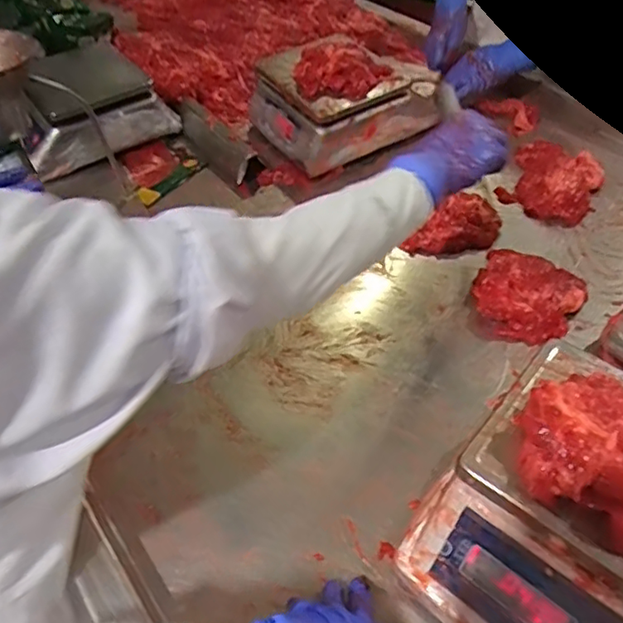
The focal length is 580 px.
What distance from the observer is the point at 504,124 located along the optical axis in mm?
1014

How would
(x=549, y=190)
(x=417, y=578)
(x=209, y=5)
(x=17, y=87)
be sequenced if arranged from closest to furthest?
(x=417, y=578) → (x=17, y=87) → (x=549, y=190) → (x=209, y=5)

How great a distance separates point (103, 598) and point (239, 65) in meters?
0.936

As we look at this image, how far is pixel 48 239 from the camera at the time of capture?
0.337 metres

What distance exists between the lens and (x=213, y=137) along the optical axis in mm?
965

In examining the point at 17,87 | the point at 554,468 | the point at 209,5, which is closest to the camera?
the point at 554,468

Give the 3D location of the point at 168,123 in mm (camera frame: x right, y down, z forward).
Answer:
(-254, -335, 1026)

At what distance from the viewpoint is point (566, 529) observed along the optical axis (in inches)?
16.15

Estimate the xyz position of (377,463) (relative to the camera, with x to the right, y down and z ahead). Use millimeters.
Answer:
(70, 162, 615)

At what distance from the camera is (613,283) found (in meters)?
0.767

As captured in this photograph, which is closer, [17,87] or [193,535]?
[193,535]

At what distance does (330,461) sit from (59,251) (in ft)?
1.255

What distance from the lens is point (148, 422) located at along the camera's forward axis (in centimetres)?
63.9

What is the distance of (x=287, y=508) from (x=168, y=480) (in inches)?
5.11

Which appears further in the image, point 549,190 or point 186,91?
point 186,91

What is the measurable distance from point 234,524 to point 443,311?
0.376 meters

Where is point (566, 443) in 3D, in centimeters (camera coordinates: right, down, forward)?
(18.3, 9.5, 41.4)

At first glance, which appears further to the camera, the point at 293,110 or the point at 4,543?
the point at 293,110

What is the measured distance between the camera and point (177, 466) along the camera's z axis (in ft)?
2.016

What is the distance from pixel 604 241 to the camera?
2.695 feet

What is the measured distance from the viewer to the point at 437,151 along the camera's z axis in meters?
0.600

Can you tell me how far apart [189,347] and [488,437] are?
245 mm

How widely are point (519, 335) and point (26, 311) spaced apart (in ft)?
1.880
